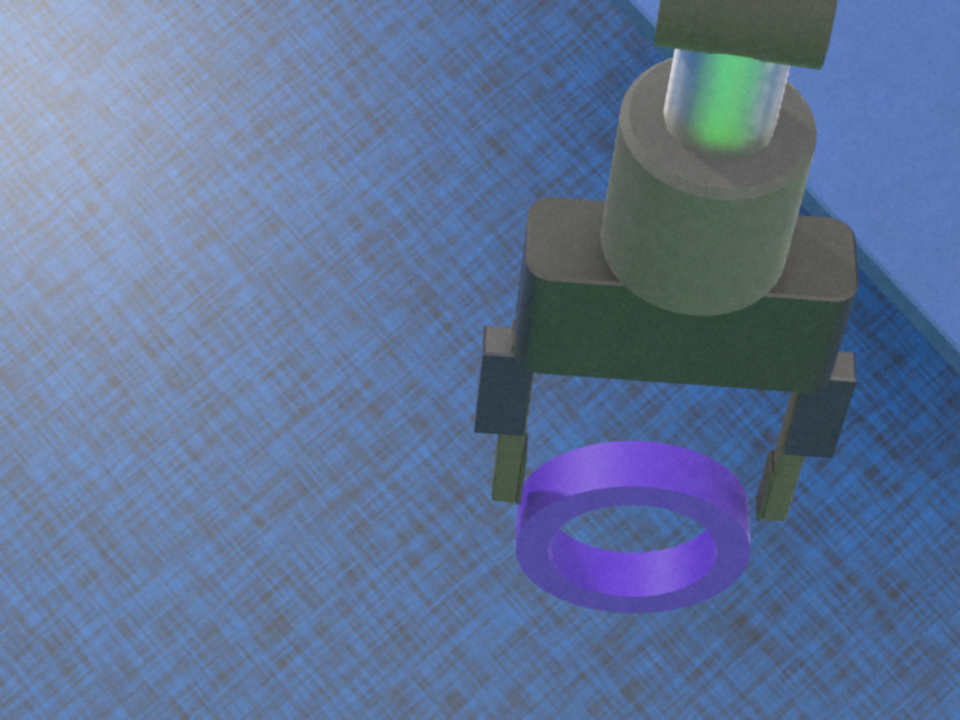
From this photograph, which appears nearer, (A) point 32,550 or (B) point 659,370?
(B) point 659,370

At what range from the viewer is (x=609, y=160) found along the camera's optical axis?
6.592 ft

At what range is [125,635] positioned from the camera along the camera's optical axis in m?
1.916

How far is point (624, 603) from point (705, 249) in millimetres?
288

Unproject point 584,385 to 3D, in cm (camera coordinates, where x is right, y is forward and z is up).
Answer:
(8.4, 196.3, -2.0)

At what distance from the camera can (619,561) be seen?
1.142 m

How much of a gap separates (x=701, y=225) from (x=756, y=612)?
3.522 ft

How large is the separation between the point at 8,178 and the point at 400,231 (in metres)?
0.326

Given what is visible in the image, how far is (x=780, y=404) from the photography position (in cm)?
195.8

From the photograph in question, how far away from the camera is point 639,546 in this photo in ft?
6.334

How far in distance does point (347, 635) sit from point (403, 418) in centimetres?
17.9

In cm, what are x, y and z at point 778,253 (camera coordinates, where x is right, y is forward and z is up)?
(11.2, 91.3, 4.0)

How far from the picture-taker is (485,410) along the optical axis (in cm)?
102.5

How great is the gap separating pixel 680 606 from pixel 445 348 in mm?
853

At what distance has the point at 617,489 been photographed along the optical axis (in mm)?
1061

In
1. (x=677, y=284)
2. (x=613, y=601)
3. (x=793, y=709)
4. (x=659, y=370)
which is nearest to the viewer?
(x=677, y=284)

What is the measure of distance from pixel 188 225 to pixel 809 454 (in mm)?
1039

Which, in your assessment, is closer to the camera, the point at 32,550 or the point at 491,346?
the point at 491,346

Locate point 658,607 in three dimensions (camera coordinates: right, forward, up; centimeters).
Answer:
(8.3, 113.7, -11.5)

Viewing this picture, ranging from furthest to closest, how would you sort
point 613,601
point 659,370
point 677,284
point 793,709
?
point 793,709 → point 613,601 → point 659,370 → point 677,284

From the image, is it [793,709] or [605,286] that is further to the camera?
[793,709]

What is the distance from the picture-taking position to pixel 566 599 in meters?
1.135

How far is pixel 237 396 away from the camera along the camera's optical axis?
1.962 meters
